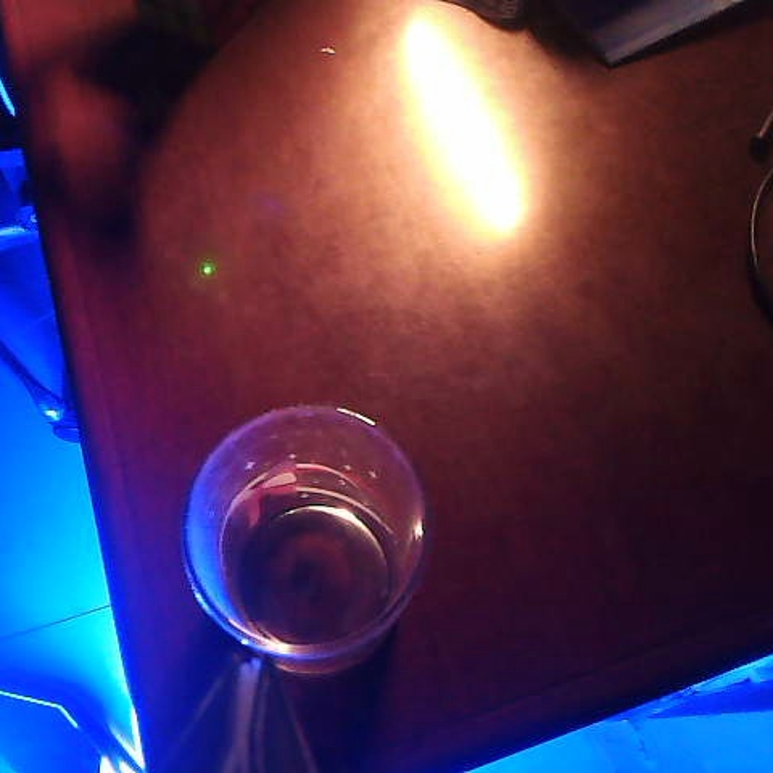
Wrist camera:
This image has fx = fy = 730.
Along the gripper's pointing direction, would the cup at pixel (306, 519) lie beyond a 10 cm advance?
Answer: Yes
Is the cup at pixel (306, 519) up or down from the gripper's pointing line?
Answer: Down
